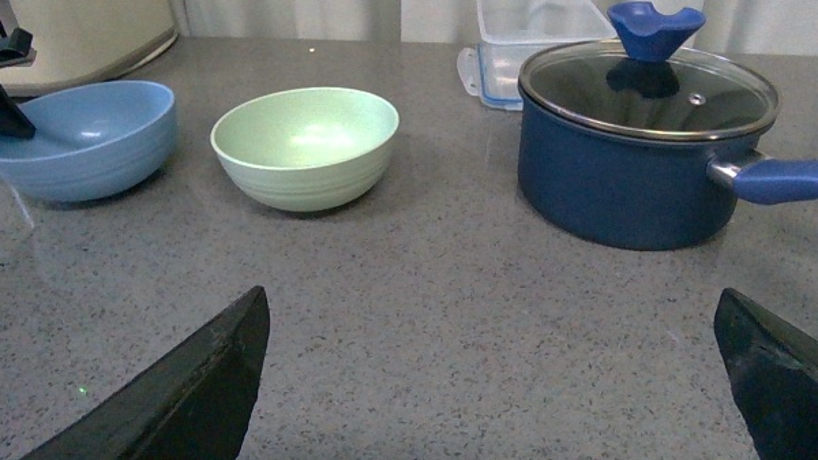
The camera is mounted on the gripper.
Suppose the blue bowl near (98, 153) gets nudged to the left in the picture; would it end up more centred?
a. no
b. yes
a.
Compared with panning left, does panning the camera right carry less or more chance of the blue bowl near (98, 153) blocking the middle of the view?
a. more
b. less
b.
